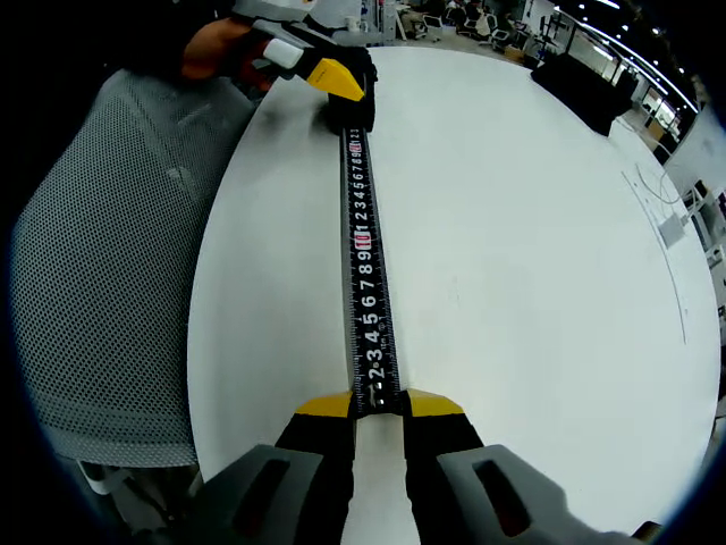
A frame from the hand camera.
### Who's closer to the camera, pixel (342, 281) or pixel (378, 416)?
Pixel (378, 416)

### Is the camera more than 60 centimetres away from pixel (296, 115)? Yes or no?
No

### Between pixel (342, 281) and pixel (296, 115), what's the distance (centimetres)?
Approx. 23.2 centimetres

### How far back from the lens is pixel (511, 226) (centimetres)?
Approx. 16.2 centimetres

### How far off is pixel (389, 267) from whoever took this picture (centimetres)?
Approx. 15.3 centimetres

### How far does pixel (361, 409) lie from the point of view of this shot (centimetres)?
Approx. 10.8 centimetres

